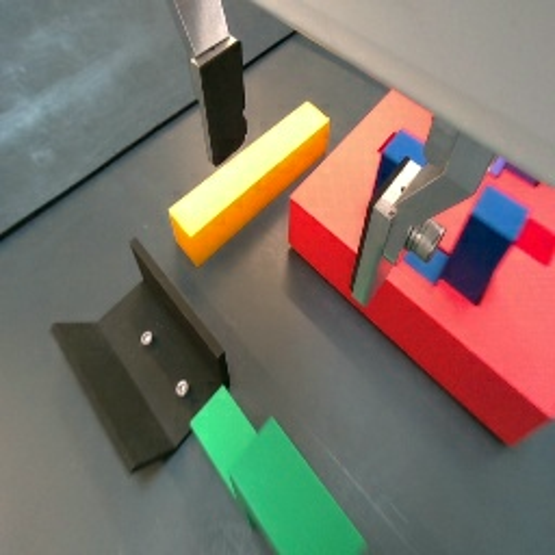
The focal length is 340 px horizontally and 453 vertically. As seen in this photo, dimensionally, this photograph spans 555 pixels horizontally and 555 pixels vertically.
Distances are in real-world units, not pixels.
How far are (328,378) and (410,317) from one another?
7.7 cm

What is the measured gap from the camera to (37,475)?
25.5cm

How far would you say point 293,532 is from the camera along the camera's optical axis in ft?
0.495

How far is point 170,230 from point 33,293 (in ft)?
0.454

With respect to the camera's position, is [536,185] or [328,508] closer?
[328,508]

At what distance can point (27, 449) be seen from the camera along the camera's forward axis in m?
0.264

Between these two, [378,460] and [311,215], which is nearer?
[378,460]

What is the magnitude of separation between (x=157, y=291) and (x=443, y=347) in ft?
0.789

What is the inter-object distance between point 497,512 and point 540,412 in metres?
0.066

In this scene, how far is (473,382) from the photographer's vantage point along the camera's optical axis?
253 millimetres

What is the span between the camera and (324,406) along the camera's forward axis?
278mm

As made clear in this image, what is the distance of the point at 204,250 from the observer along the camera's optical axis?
33.7 centimetres

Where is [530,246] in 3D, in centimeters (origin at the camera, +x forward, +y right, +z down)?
(31.0, 23.9, -2.2)

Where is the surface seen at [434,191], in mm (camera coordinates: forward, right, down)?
(99, 48, -19)

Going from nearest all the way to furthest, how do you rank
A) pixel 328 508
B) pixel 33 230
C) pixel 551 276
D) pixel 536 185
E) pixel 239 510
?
pixel 328 508
pixel 239 510
pixel 551 276
pixel 536 185
pixel 33 230

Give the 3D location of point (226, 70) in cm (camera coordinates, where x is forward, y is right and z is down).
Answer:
(16.1, -2.1, -7.4)

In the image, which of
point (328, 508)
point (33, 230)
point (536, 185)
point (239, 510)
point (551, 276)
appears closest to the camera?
point (328, 508)

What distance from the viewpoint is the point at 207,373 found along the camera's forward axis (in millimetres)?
286

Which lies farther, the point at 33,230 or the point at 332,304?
the point at 33,230

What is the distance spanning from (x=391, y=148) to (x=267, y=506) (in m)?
0.206

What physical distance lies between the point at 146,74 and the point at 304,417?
37.1 centimetres

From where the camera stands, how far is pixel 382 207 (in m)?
0.113

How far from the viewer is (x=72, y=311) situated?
0.320 m
